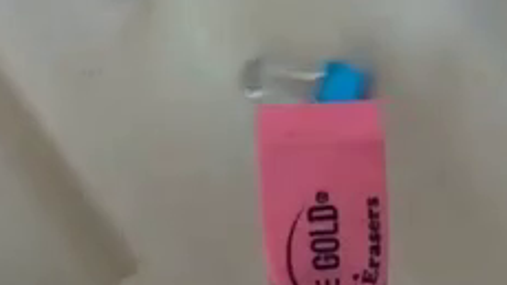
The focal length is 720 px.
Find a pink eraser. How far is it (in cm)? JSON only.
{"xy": [318, 138], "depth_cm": 11.2}
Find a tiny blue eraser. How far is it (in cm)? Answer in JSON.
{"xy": [338, 76], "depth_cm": 14.7}
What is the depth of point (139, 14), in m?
0.16
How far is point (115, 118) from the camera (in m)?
0.16
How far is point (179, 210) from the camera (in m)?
0.16
